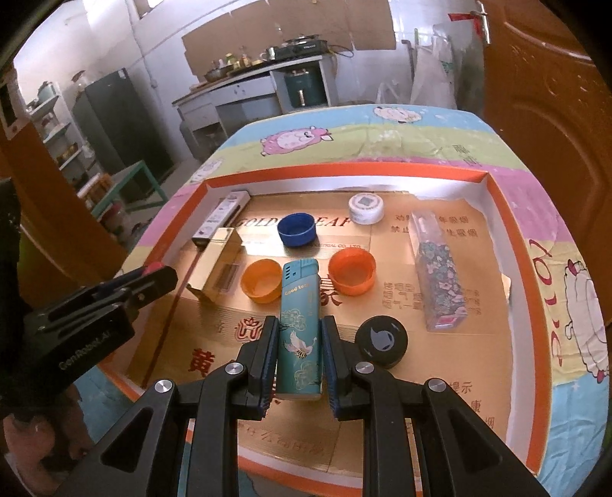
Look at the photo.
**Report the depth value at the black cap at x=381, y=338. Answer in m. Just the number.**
0.11

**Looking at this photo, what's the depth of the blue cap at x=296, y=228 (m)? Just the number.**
0.19

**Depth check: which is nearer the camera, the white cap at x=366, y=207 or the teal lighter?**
teal lighter

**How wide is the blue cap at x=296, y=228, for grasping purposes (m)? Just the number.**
0.03

